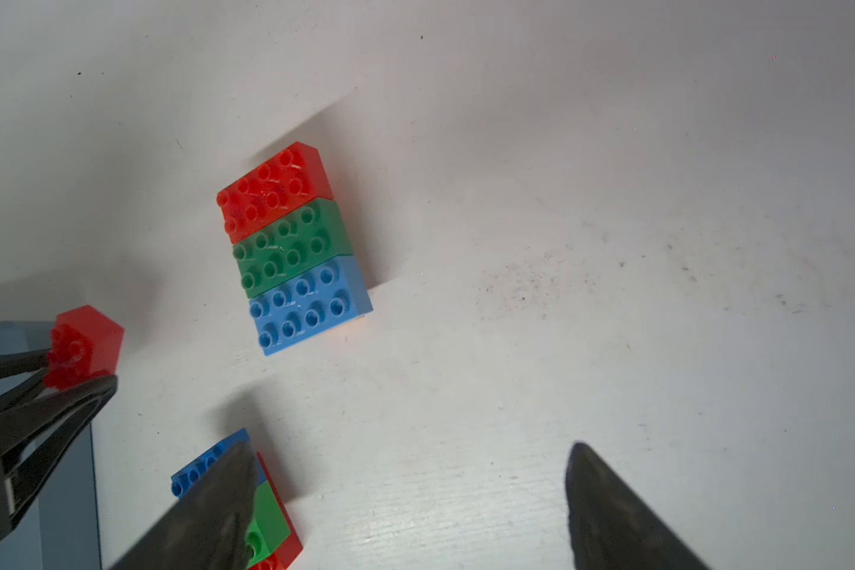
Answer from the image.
**Question:** How much length does the green brick at x=301, y=241 have? [centimeters] Number only.
**Answer:** 6.7

**Question:** Do you know how wide the blue brick at x=321, y=297 is? [centimeters] Number only.
**Answer:** 3.1

**Question:** What distance is there between the green brick at x=301, y=241 and the red lego brick at x=286, y=183? [centimeters] Number only.
**Answer:** 3.2

